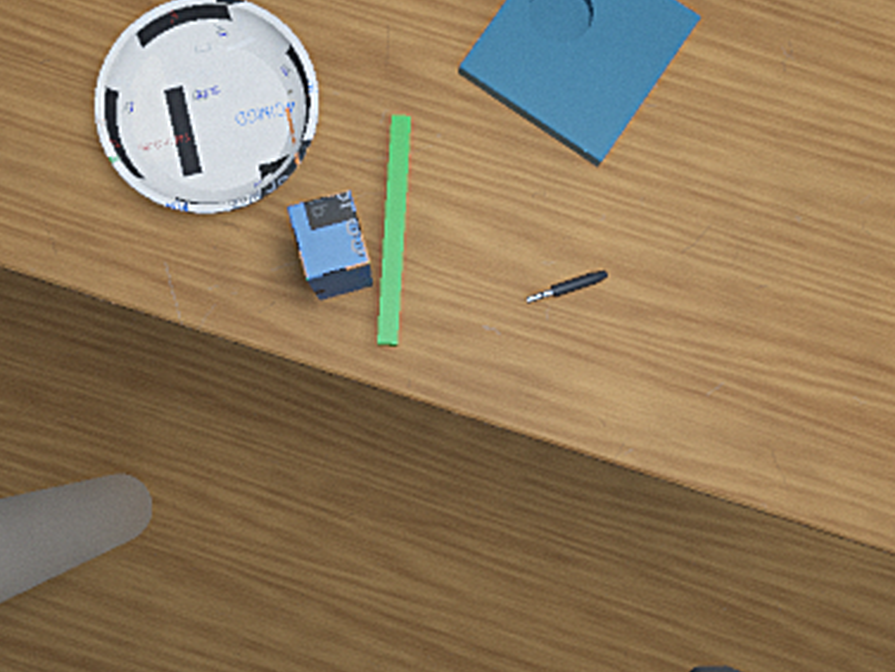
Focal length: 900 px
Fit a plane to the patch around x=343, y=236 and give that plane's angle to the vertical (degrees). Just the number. 90
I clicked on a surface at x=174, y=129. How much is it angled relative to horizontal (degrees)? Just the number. 0
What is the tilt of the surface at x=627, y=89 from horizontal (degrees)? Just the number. 0
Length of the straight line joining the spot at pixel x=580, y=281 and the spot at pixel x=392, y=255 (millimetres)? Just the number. 95
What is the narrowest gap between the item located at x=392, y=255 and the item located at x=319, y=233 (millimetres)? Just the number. 4
